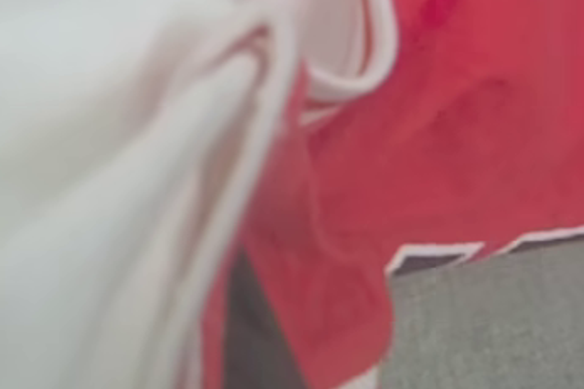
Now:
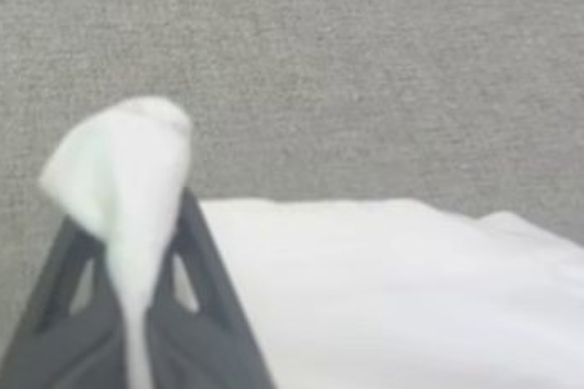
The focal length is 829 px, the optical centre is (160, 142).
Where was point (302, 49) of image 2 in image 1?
out of view
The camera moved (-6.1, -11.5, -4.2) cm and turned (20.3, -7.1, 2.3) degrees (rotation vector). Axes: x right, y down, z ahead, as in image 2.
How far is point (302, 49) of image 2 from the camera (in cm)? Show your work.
Match in image 1: out of view, so can't triangulate
Depth by eye ≈ 25.9 cm
